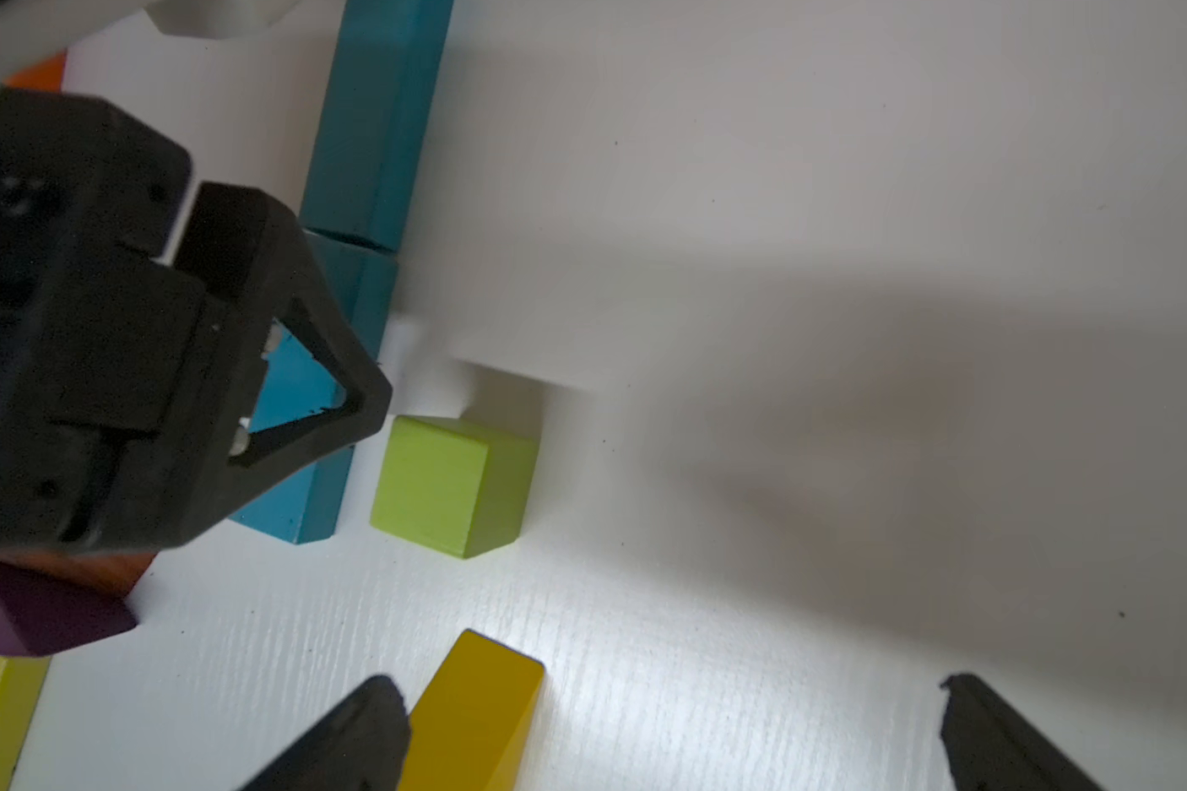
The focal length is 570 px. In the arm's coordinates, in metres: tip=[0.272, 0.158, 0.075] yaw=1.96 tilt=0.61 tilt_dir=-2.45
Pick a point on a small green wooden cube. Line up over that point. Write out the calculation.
Small green wooden cube: at (456, 471)
Where the gripper would land: (708, 613)
Error right in the image ≈ -0.065 m
Error up in the image ≈ 0.037 m
Image right, in the arm's axes = (cos(yaw), sin(yaw)) = (cos(1.96), sin(1.96)) = (-0.379, 0.925)
Image up, in the arm's axes = (-sin(yaw), cos(yaw)) = (-0.925, -0.379)
Move = error right × image right + error up × image up = -0.065 × (-0.379, 0.925) + 0.037 × (-0.925, -0.379) = (-0.010, -0.074) m
Goal = tip + move = (0.272, 0.158) + (-0.010, -0.074) = (0.262, 0.084) m
Length of the move = √((-0.010)² + (-0.074)²) = 0.075 m
Lined up before the move (within 0.02 m)? 0.075 ≥ 0.02, so no
